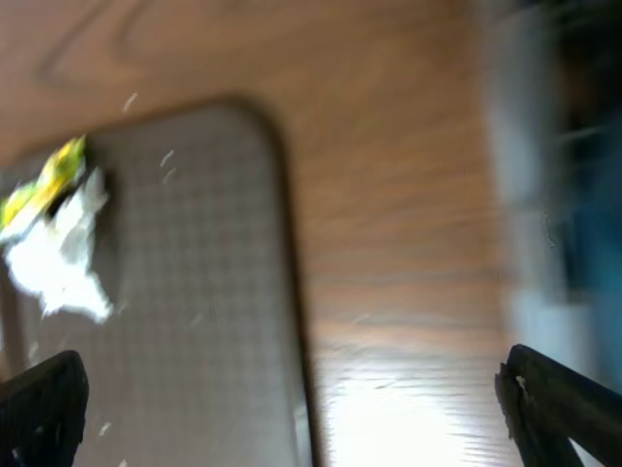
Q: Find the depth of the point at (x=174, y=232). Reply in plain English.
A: Estimated at 312 millimeters.
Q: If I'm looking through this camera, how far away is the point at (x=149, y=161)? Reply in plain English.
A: Close to 317 millimeters.
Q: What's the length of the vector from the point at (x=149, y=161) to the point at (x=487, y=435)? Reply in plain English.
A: My estimate is 292 millimeters.
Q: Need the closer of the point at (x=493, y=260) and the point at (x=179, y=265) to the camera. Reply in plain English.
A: The point at (x=493, y=260) sits closer.
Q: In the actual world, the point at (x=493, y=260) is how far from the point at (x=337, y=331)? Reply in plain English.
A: It's about 103 millimeters.
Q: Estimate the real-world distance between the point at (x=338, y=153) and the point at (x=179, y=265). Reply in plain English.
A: 146 millimeters or so.
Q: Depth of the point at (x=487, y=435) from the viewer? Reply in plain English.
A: It's 245 millimeters away.
